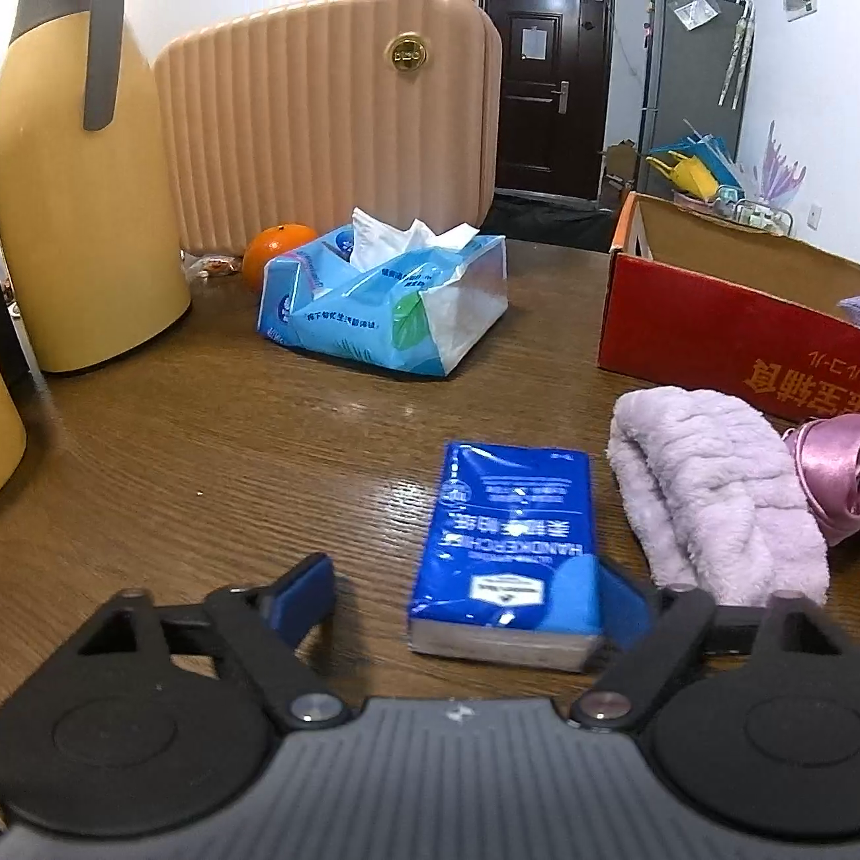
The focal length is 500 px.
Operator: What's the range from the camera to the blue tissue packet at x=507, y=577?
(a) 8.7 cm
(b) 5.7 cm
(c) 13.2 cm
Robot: c
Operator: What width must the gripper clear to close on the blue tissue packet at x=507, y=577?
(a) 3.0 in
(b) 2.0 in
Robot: b
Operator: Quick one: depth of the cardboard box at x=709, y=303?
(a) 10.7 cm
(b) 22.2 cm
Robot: b
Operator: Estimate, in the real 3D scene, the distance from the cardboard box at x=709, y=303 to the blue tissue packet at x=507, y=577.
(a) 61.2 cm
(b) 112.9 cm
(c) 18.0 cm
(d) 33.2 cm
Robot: c
